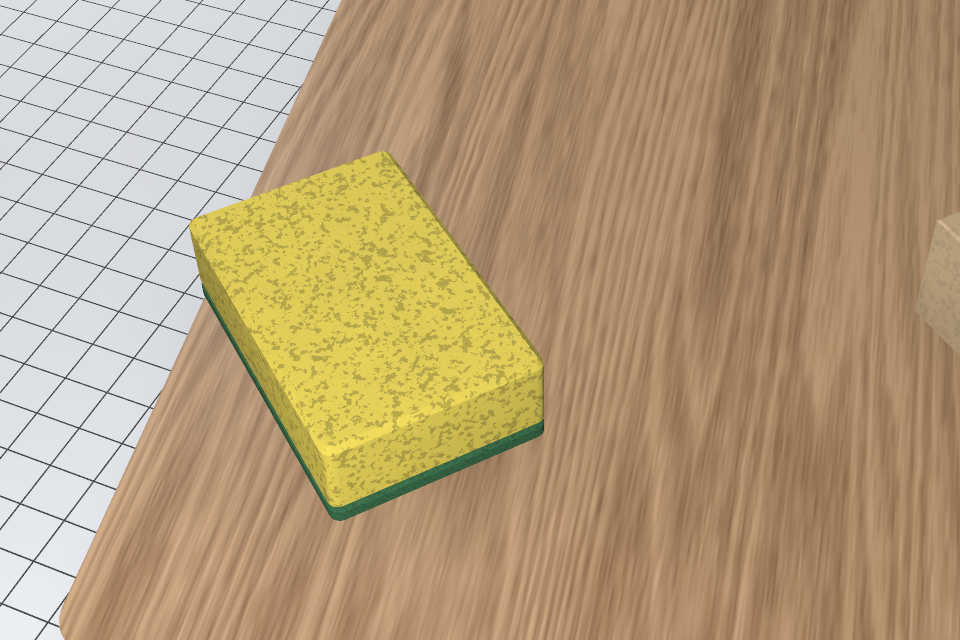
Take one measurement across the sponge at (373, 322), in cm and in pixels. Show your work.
Actual span ≈ 7.9 cm
Opposite edges: (258, 388), (474, 266)
Apparent span = √((474 − 258)² + (388 − 266)²) = 248 px
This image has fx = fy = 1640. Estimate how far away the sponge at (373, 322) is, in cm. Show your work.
Depth = focal length × actual span ÷ apparent span = 1640 × 7.9 ÷ 248 = 52.2 cm
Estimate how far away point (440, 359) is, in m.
0.499
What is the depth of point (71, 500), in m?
0.513
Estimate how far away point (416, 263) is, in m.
0.527
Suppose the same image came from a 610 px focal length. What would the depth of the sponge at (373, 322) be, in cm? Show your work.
Depth = focal length × actual span ÷ apparent span = 610 × 7.9 ÷ 248 = 19.4 cm
